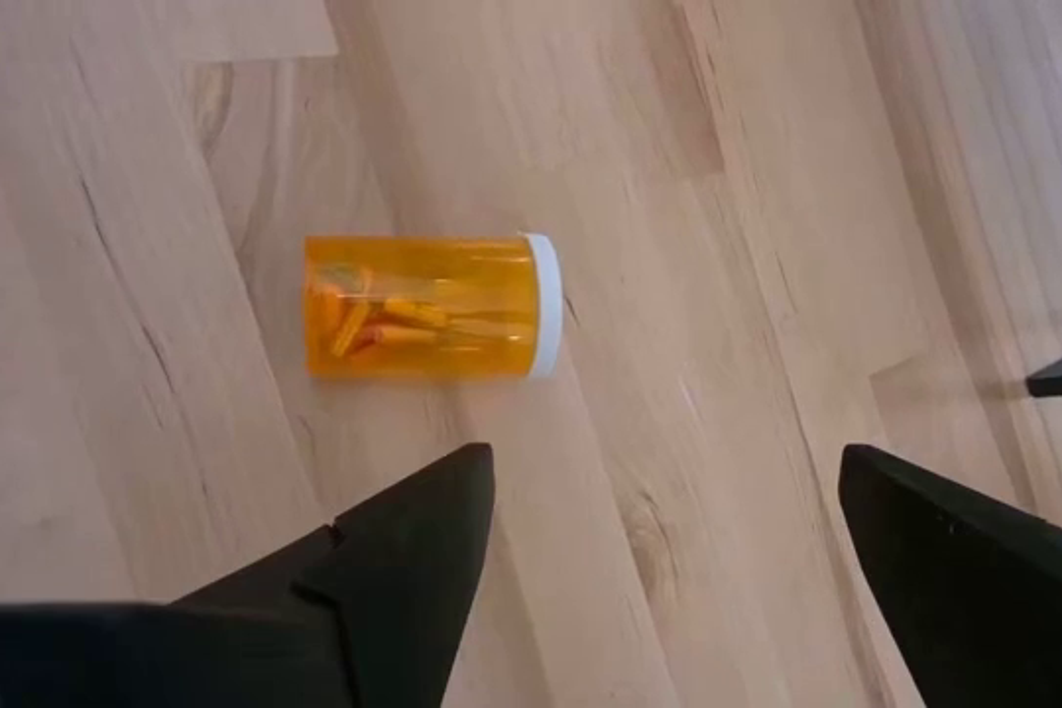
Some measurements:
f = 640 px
1. how long is the orange bottle
Reply in plain English.
At its longest, the orange bottle measures roughly 71 mm.
2. Ignore everything else; how wide is the orange bottle? Reply in plain English.
The width of the orange bottle is 40 mm.
